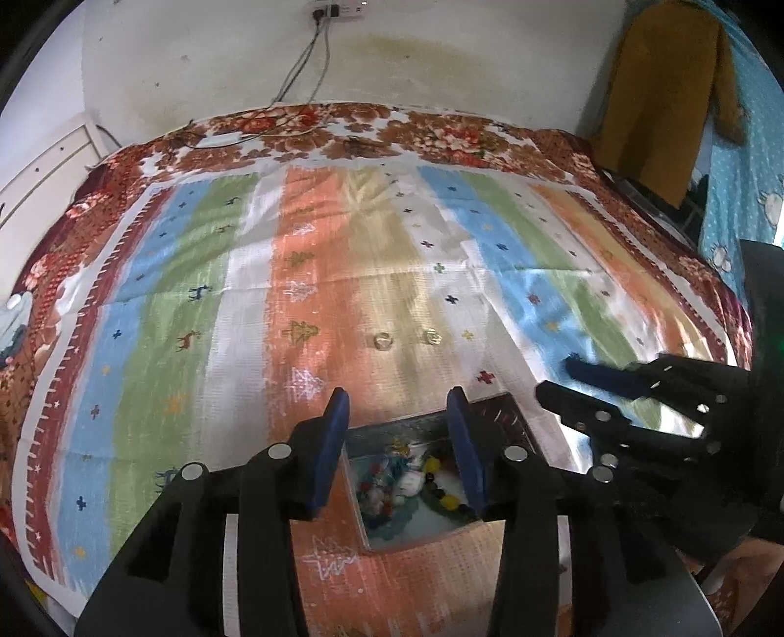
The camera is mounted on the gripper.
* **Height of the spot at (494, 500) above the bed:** 195 mm.
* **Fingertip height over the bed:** 147 mm.
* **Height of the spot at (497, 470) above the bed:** 191 mm.
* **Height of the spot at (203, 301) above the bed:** 0 mm.
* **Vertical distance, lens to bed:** 269 mm.
